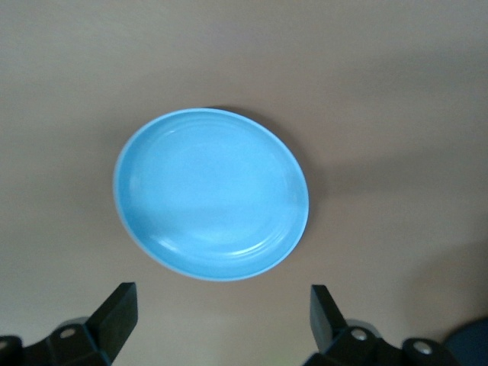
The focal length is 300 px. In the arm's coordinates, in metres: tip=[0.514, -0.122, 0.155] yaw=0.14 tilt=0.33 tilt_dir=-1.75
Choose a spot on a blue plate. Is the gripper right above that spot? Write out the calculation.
Blue plate: at (210, 194)
Going straight down, the gripper lands at: (250, 179)
Error right in the picture ≈ -0.042 m
Error up in the picture ≈ -0.020 m
Picture right, in the arm's axes = (cos(yaw), sin(yaw)) = (cos(0.14), sin(0.14)) = (0.990, 0.140)
Picture up, in the arm's axes = (-sin(yaw), cos(yaw)) = (-0.140, 0.990)
Move = error right × picture right + error up × picture up = -0.042 × (0.990, 0.140) + (-0.020) × (-0.140, 0.990) = (-0.039, -0.026) m
Target = tip + move = (0.514, -0.122) + (-0.039, -0.026) = (0.475, -0.148) m
Distance to move = √((-0.039)² + (-0.026)²) = 0.047 m
Lined up (within 0.02 m)? 0.047 ≥ 0.02, so no
